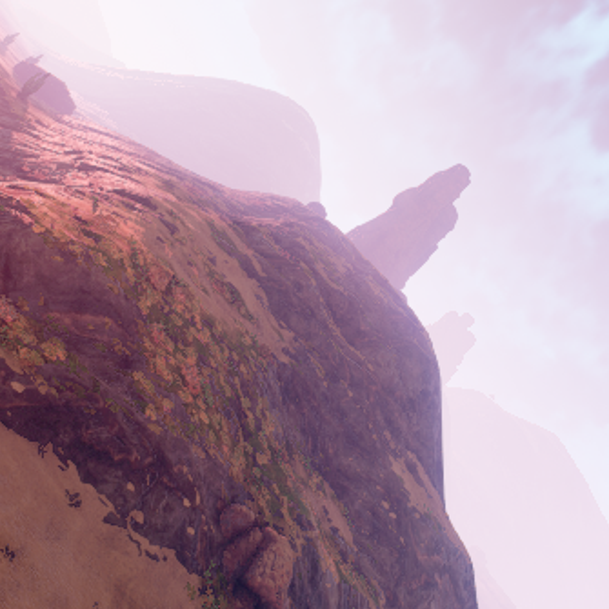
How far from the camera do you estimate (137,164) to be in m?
59.0

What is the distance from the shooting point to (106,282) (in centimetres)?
2845

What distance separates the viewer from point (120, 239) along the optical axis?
32.2m

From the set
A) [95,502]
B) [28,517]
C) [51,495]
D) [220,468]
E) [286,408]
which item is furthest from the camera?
[286,408]

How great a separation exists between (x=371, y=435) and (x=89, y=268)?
31660 millimetres

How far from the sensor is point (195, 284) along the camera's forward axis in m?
39.1

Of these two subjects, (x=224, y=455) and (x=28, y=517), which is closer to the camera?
(x=28, y=517)

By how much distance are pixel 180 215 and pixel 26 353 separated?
23.9 metres

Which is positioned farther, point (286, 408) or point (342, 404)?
point (342, 404)

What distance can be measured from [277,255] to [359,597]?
97.8 ft

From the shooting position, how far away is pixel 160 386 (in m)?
28.3

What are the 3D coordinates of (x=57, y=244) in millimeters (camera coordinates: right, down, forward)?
(-11271, -2928, 27051)

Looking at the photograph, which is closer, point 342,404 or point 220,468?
point 220,468

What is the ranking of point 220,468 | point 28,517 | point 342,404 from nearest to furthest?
point 28,517, point 220,468, point 342,404

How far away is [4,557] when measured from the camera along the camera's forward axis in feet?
56.8

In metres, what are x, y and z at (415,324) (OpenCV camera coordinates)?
(13.92, 2.03, 73.55)

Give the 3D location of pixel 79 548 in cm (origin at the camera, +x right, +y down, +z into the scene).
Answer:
(-729, 767, 2092)

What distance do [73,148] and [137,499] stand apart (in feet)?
135

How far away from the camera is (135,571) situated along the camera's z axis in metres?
22.8

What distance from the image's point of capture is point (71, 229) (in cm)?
2857

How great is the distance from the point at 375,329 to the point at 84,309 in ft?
135

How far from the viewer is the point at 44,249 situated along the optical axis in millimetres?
26244

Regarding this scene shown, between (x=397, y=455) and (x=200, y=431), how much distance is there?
1180 inches
